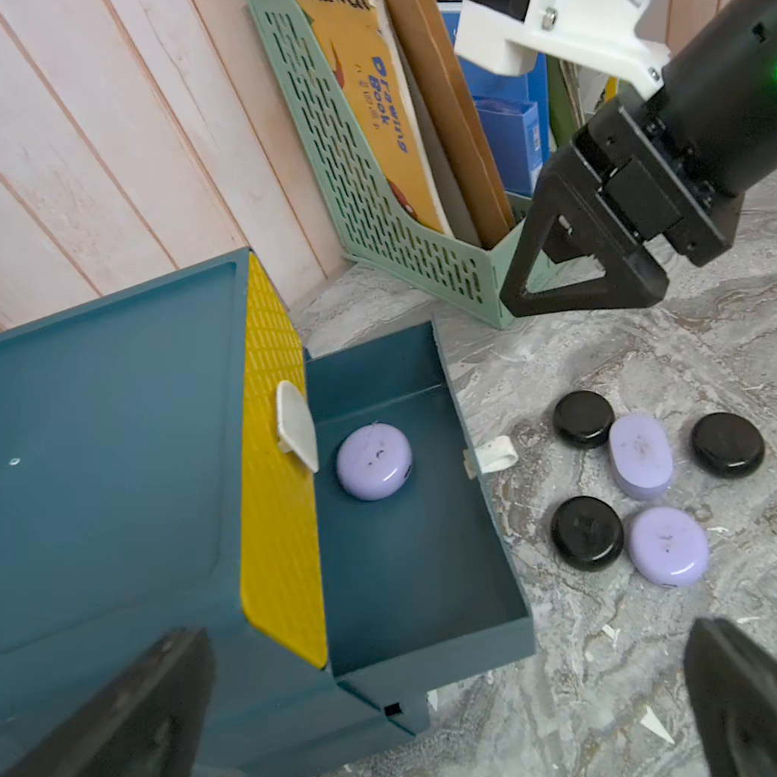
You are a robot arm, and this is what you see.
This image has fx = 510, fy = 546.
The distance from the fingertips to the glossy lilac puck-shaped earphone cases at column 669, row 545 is 27.8 cm.
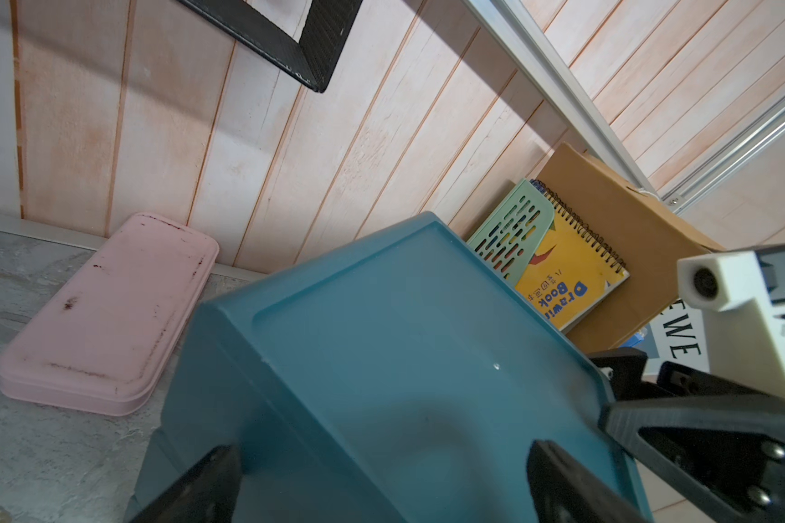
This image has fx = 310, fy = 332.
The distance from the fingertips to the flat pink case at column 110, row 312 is 27.5 cm.
